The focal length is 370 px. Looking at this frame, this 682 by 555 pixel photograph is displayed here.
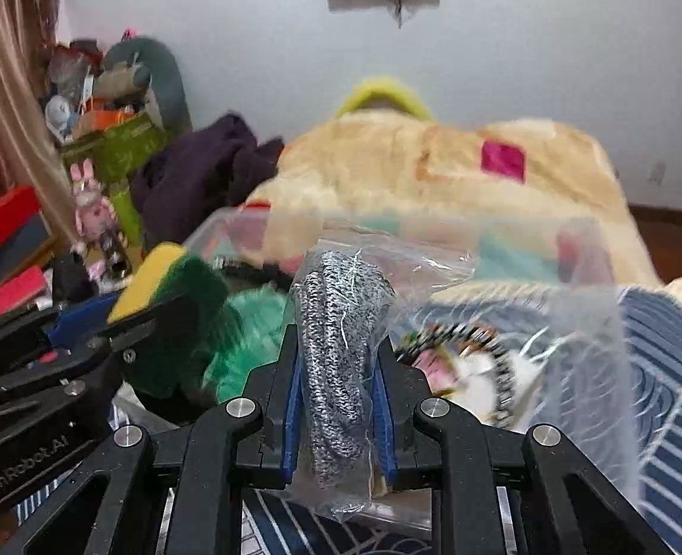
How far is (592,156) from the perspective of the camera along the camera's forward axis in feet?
1.858

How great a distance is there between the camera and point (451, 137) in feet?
2.063

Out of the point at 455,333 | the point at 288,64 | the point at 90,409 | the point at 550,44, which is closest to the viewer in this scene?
the point at 90,409

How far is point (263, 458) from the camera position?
7.0 centimetres

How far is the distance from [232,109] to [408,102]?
789 mm

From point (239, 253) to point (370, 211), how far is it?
335 millimetres

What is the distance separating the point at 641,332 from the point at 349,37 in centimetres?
139.6

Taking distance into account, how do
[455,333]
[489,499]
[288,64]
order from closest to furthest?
1. [489,499]
2. [455,333]
3. [288,64]

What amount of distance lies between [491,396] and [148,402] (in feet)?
0.473

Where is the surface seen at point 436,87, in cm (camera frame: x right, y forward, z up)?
(37.1, 124.3, 72.0)

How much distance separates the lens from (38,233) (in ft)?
2.723

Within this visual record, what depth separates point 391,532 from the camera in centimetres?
14.3

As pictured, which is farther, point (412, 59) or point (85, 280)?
point (412, 59)

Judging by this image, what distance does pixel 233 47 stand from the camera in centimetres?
129.2

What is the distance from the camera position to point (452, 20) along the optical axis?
41.40 inches

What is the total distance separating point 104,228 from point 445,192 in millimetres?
899

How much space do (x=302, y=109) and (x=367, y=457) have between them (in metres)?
1.542

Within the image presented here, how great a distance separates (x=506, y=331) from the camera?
21.5 cm

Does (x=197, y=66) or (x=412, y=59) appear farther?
(x=197, y=66)

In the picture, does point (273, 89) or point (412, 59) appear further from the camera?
point (273, 89)

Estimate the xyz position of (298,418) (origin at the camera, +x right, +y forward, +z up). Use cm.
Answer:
(-1.0, 8.7, -3.5)

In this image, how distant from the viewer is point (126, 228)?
35.60 inches

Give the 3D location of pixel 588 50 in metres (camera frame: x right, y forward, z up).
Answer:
(0.949, 0.955, 0.826)
